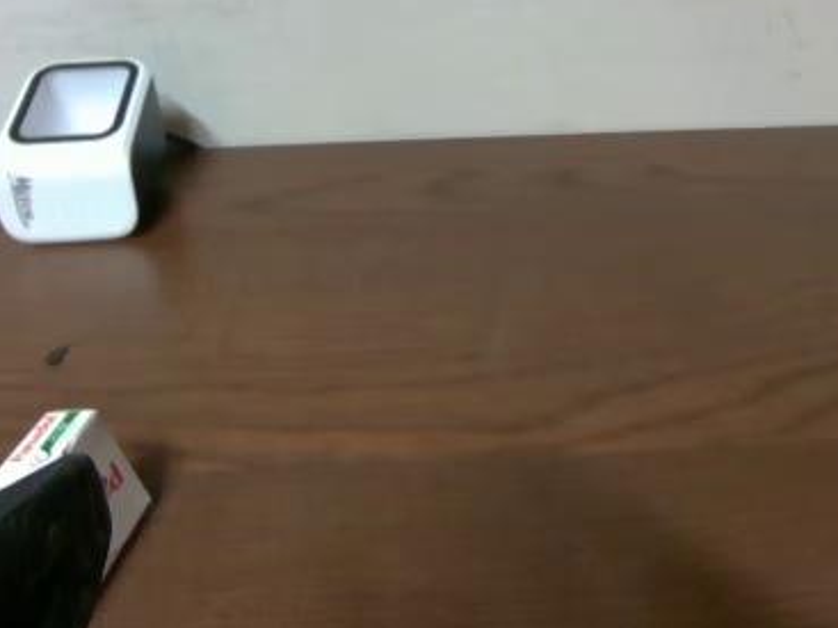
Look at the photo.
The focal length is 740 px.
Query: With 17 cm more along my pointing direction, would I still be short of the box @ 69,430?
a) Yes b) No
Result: b
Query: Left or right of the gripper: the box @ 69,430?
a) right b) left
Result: b
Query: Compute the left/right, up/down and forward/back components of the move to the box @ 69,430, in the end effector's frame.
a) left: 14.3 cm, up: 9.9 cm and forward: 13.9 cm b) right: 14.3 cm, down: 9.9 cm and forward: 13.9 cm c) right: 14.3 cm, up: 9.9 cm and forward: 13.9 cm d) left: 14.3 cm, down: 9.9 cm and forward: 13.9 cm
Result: d
